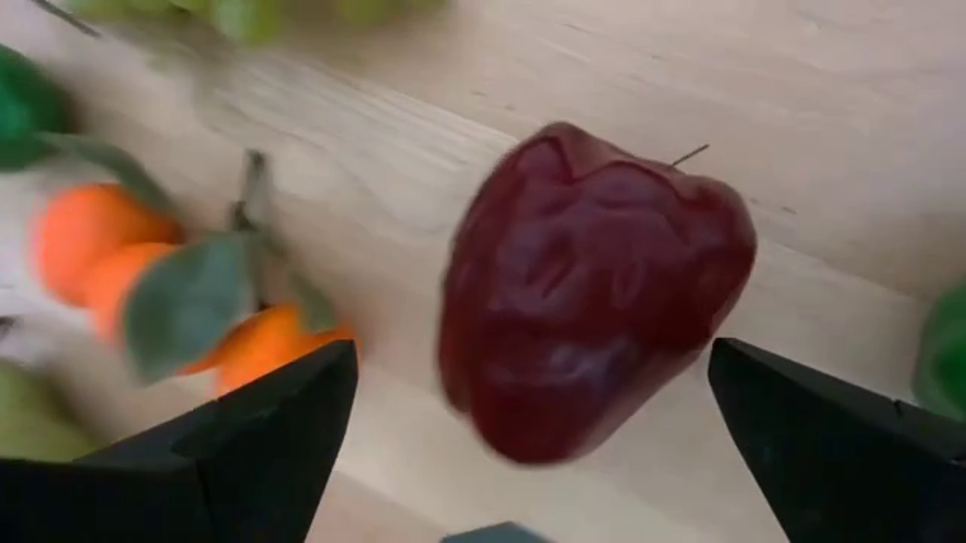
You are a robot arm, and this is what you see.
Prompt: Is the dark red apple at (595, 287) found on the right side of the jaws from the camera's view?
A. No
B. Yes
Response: B

